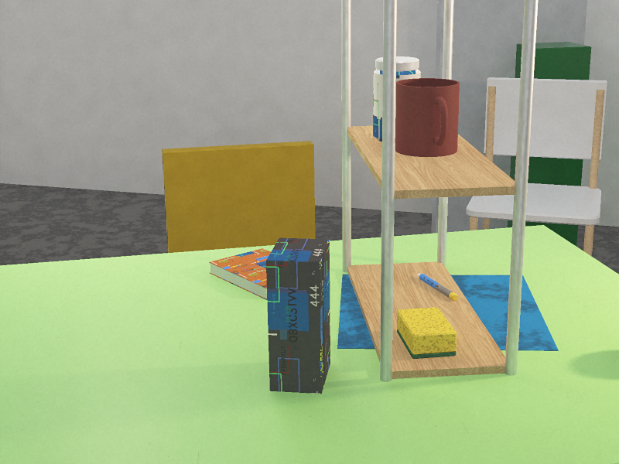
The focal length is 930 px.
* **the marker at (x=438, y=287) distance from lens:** 5.0ft
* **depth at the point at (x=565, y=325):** 4.6ft
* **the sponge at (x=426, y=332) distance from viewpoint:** 4.2ft
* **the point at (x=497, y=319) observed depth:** 4.7ft
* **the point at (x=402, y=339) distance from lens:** 4.4ft
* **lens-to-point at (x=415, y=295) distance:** 4.9ft
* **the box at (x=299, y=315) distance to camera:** 3.9ft
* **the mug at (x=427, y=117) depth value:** 4.4ft
